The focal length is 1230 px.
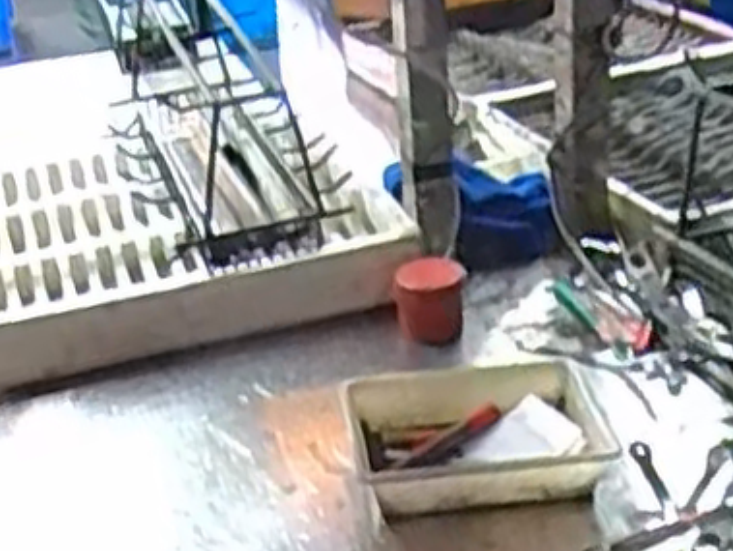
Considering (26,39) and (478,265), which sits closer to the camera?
(478,265)

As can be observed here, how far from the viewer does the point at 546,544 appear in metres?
1.10

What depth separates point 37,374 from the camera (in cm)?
138.9

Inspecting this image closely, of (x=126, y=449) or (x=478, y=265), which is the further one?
(x=478, y=265)

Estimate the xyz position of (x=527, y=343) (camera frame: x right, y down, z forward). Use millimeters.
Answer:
(180, 76, 1416)

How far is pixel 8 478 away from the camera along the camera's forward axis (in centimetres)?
124.5

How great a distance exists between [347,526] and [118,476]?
0.781ft

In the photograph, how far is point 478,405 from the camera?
124.4cm

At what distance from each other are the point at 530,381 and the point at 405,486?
19.6cm

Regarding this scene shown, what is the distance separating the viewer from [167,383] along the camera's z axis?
1.36m

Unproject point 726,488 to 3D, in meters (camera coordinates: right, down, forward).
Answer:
(0.314, 0.186, 1.122)

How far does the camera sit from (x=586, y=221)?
63.47 inches

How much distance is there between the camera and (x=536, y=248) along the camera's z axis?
161.7 centimetres

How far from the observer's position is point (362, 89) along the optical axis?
2.29 metres

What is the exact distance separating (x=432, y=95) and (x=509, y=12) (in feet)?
1.01

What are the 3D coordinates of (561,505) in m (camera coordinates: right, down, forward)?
(0.177, 0.209, 1.153)

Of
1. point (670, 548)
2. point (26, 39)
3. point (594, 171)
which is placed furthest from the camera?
point (26, 39)

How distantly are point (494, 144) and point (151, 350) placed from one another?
26.39 inches

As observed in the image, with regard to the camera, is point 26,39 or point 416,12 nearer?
point 416,12

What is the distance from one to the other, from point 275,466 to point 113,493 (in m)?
0.16

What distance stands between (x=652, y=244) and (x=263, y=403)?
1.599 feet

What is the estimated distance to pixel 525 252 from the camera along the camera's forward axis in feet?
5.31

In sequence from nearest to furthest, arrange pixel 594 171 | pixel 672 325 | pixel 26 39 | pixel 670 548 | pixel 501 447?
1. pixel 670 548
2. pixel 501 447
3. pixel 672 325
4. pixel 594 171
5. pixel 26 39
